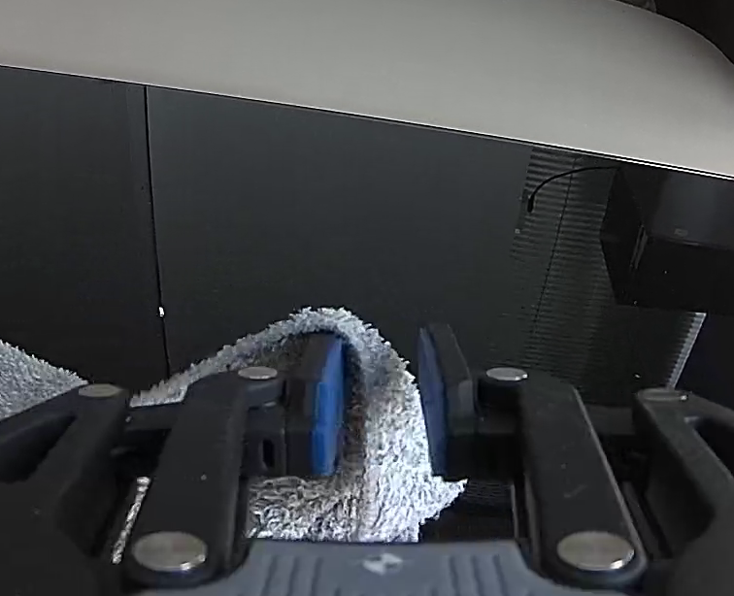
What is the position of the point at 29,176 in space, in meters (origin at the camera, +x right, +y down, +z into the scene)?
(-0.171, -0.056, 0.335)

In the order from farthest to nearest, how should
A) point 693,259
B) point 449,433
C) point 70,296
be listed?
point 693,259
point 70,296
point 449,433

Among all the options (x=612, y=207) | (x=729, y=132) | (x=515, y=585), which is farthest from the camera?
(x=729, y=132)

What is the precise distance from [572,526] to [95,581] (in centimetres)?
4.3

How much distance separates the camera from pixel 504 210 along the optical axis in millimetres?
351

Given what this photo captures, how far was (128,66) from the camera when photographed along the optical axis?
0.564m

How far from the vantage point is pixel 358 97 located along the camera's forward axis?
56.4cm

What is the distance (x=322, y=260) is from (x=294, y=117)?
142 mm

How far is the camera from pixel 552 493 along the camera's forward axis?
70 millimetres

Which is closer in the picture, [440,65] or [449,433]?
[449,433]

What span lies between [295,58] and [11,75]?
26.4cm

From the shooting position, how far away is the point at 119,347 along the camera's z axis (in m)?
0.251

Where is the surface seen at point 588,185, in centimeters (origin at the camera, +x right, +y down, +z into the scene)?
(12.1, -5.9, 38.0)

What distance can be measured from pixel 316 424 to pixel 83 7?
0.722 m

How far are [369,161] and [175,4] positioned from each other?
452 mm

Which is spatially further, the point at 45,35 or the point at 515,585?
the point at 45,35

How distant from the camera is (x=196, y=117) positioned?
40.0 centimetres

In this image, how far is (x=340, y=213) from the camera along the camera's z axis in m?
0.335

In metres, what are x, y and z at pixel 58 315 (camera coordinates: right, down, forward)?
(-0.116, 0.010, 0.258)

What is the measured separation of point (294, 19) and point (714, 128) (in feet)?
1.408

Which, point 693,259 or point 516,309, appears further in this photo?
point 693,259

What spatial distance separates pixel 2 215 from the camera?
0.306 meters

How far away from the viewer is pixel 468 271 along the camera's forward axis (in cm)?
30.8
